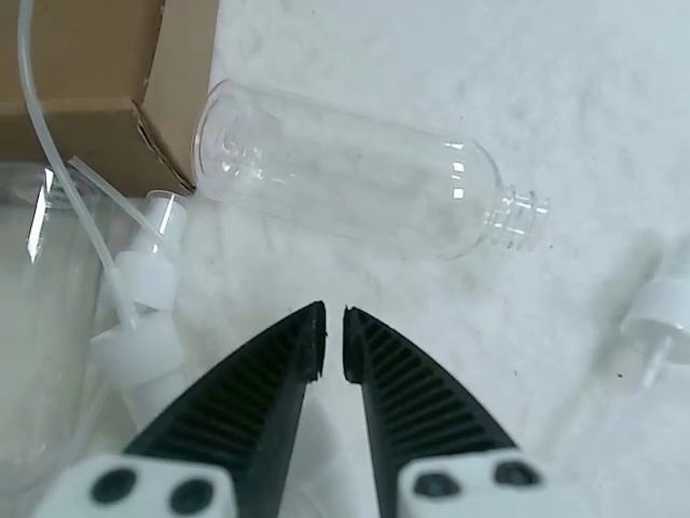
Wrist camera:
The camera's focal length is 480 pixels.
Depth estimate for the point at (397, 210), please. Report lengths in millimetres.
Approximately 182 millimetres.
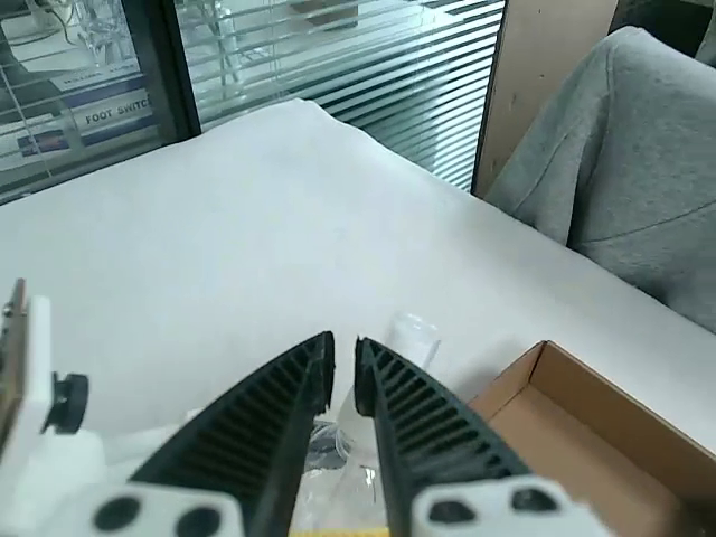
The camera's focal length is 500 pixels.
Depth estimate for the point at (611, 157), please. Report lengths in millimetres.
Approximately 524 millimetres.
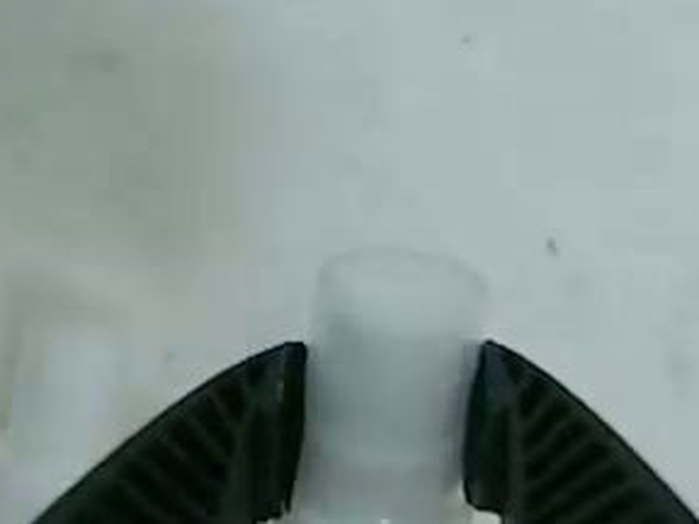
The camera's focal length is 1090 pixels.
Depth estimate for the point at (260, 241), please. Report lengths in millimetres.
Approximately 186 millimetres.
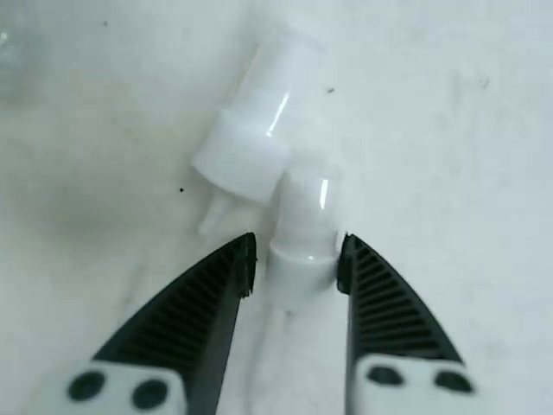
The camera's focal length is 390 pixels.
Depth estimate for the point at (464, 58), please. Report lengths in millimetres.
Approximately 114 millimetres.
